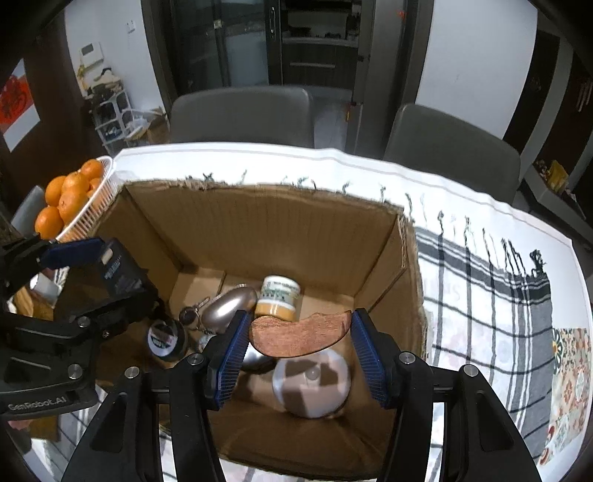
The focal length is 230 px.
the surface at (378, 184) depth (from camera): 0.363 metres
the checked cloth at (493, 297) vs the surface at (303, 357) closest: The surface at (303, 357)
straight-line distance the surface at (350, 410) to the small jar at (278, 297): 0.126 metres
distance from camera to the surface at (287, 411): 0.183 metres
